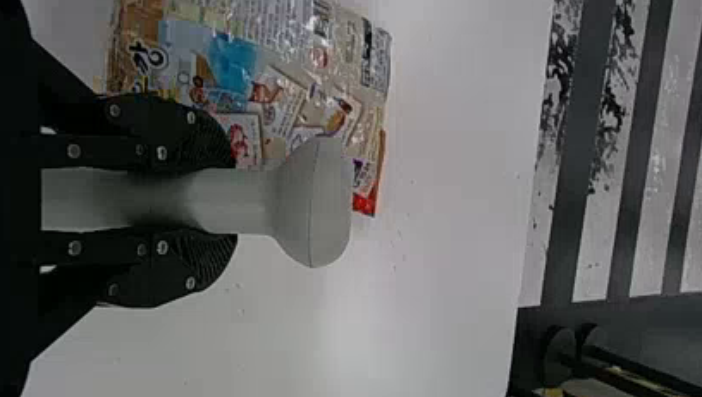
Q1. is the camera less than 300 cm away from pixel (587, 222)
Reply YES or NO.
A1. YES

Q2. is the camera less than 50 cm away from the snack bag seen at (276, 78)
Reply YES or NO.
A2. YES

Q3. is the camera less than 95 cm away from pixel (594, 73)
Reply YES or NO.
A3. NO

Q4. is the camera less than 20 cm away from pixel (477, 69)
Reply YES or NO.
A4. NO

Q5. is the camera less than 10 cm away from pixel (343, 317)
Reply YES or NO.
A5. NO

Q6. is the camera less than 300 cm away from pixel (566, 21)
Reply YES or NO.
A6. YES

